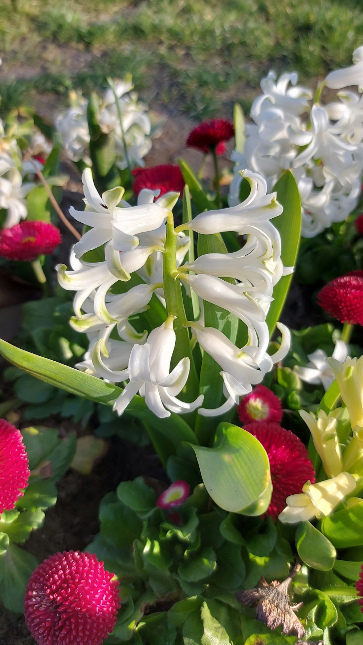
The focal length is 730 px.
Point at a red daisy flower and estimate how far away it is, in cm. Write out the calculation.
Location: (283, 462)
Endpoints: (273, 421), (285, 505)
Apparent span = sqrt((285 - 273)^2 + (505 - 421)^2) = 85 px
Physical span ≈ 4.2 cm
Depth = focal length * physical span / apparent span = 730 * 4.2 / 85 = 36.1 cm
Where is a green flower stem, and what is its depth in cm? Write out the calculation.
Location: (178, 308)
Endpoints: (170, 211), (191, 398)
Apparent span = sqrt((191 - 170)^2 + (398 - 211)^2) = 188 px
Physical span ≈ 8.5 cm
Depth = focal length * physical span / apparent span = 730 * 8.5 / 188 = 33.0 cm
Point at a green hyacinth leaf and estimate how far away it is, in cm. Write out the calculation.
Location: (287, 240)
Endpoints: (270, 334), (290, 173)
Apparent span = sqrt((290 - 270)^2 + (334 - 173)^2) = 162 px
Physical span ≈ 8.9 cm
Depth = focal length * physical span / apparent span = 730 * 8.9 / 162 = 40.1 cm
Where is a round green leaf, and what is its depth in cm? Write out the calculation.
Location: (236, 471)
Endpoints: (218, 426), (255, 515)
Apparent span = sqrt((255 - 218)^2 + (515 - 426)^2) = 96 px
Physical span ≈ 4.2 cm
Depth = focal length * physical span / apparent span = 730 * 4.2 / 96 = 31.9 cm
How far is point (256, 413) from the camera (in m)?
0.398
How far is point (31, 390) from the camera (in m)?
0.487
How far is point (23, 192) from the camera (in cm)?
52.1
